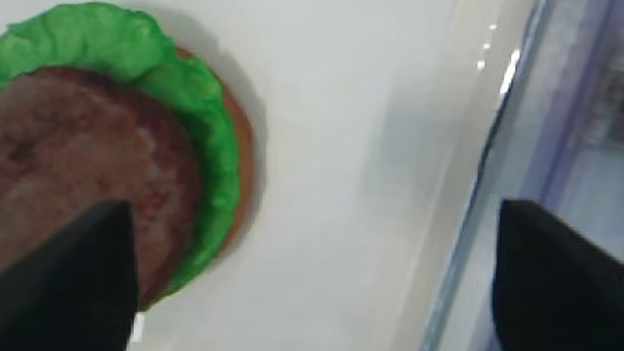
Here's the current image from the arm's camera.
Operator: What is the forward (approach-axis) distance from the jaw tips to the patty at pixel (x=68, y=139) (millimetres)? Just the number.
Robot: 107
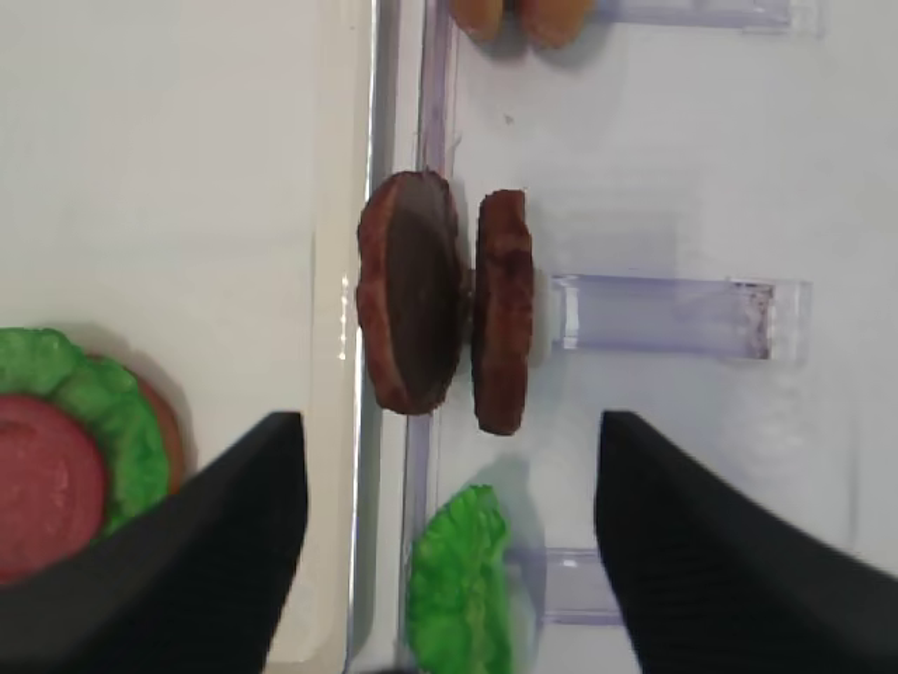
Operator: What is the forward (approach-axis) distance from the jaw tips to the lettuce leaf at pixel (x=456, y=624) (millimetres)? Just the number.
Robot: 128
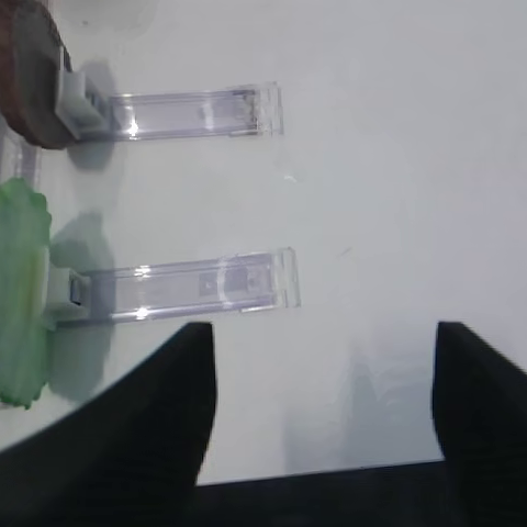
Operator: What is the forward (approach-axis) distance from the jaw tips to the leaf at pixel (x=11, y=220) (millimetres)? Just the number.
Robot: 154
